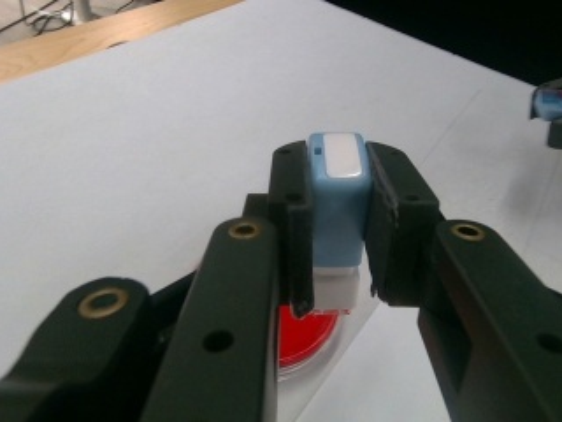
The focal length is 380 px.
Point x=53, y=257 is how far from point x=280, y=227?
A) 0.179 m B) 1.274 m C) 0.345 m D) 0.663 m
A) 0.179 m
What distance separates point x=429, y=403 from the camera?
A) 0.176 m B) 0.284 m
A) 0.176 m
What's the z-distance of the light blue stamp located at x=336, y=211 from the camera?
A) 0.056 m B) 0.099 m
B) 0.099 m
Does the camera see point x=97, y=36 at a greater distance than point x=53, y=257?
A) Yes B) No
A) Yes
From the light blue stamp located at x=336, y=211, how far is the cap located at x=547, y=102?
A) 0.219 m B) 0.346 m
A) 0.219 m
Which one is farther, camera-wise: the cap located at x=547, y=102 or point x=480, y=162?
A) the cap located at x=547, y=102 B) point x=480, y=162
B) point x=480, y=162
Please determine how far apart point x=429, y=403 and point x=97, y=36 are.
A) 0.443 m B) 0.272 m
A) 0.443 m
